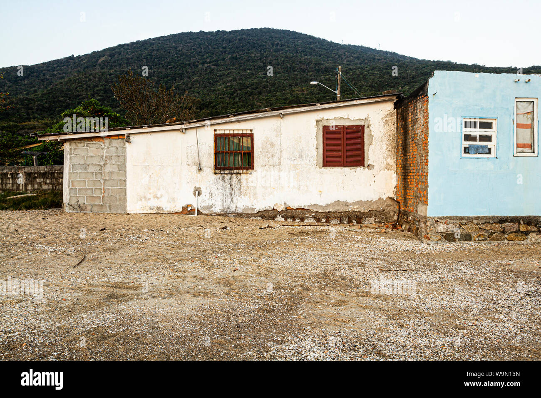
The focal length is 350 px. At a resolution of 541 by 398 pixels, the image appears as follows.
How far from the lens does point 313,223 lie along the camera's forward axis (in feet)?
35.4

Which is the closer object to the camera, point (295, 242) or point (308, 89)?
point (295, 242)

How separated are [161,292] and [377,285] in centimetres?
325

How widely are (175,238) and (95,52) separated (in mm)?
69559

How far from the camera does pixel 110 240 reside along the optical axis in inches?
325

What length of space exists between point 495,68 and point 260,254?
40.5 meters

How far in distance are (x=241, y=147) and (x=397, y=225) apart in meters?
5.24

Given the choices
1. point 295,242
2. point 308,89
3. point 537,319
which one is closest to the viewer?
point 537,319

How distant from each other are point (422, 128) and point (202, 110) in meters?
26.6

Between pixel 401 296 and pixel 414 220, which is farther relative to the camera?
pixel 414 220

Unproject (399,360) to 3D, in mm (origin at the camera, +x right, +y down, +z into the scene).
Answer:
(1144, 1436, 3137)

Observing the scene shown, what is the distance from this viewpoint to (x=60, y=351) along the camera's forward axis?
10.5 feet

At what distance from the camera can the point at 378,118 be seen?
424 inches

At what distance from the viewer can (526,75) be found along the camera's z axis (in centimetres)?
857

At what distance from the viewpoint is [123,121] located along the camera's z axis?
2497 cm

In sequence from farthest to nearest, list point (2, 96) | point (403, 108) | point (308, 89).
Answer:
1. point (308, 89)
2. point (2, 96)
3. point (403, 108)

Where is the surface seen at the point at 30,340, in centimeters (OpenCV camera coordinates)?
(-232, 137, 341)

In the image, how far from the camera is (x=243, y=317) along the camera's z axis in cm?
412

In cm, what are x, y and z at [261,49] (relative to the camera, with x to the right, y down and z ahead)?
(-155, -2586, 6103)

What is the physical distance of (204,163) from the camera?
433 inches

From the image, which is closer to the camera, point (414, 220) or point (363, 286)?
point (363, 286)

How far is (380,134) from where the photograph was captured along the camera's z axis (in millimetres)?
10766

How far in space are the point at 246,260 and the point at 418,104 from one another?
19.6 feet
